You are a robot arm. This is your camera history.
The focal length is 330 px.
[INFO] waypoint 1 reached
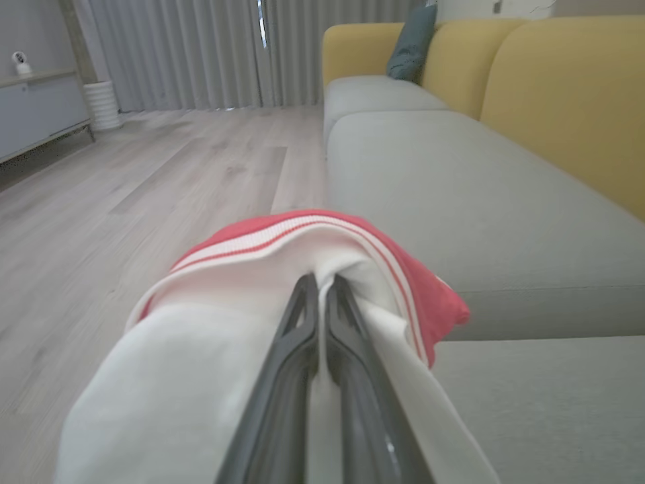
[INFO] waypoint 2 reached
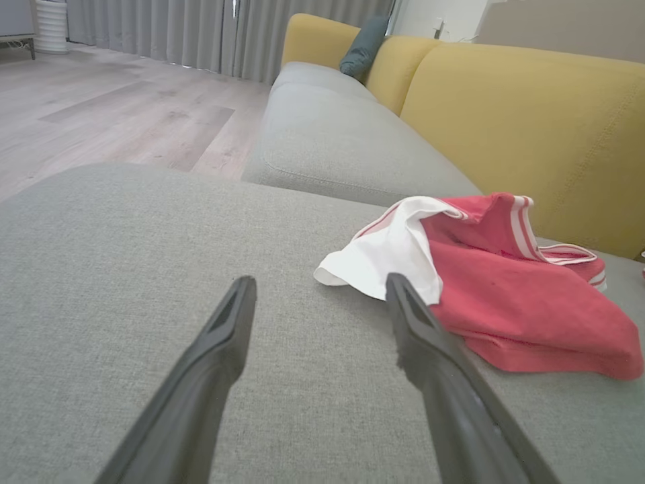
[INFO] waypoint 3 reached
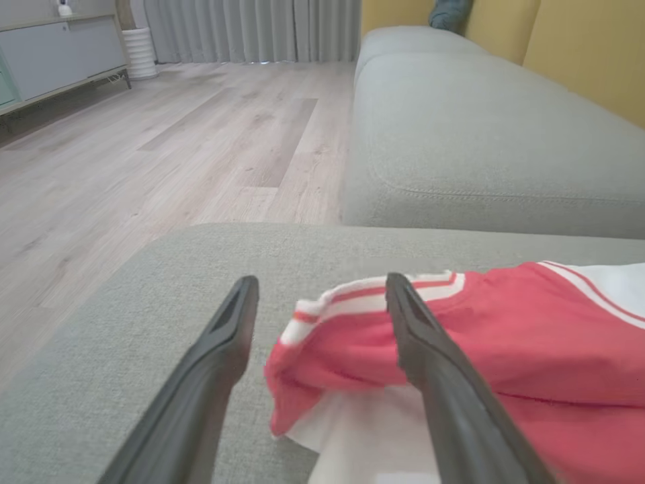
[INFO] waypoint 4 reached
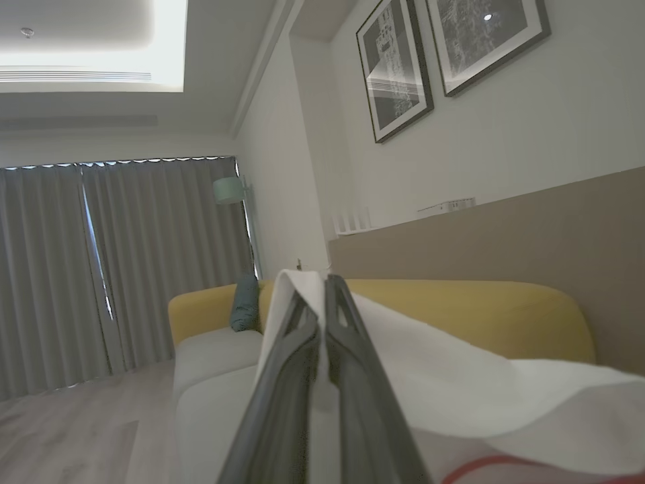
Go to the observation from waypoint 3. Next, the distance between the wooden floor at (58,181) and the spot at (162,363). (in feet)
4.7
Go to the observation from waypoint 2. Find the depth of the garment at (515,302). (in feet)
0.8
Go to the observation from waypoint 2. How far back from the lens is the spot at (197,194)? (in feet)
1.3
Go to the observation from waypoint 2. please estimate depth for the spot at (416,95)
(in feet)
4.7
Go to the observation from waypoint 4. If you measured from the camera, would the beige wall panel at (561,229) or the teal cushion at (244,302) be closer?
beige wall panel
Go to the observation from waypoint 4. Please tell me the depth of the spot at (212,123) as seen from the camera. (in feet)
11.6
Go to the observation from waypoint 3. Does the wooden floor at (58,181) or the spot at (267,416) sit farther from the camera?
wooden floor at (58,181)
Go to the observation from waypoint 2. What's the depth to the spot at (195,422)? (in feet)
0.2
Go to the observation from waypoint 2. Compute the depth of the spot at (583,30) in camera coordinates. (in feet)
3.3
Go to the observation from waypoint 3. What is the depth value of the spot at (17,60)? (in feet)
5.3
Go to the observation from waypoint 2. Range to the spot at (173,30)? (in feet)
10.5
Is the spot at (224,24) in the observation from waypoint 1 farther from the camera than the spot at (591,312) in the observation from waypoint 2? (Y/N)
Y
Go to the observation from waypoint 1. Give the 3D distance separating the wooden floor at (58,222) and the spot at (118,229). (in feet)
1.1
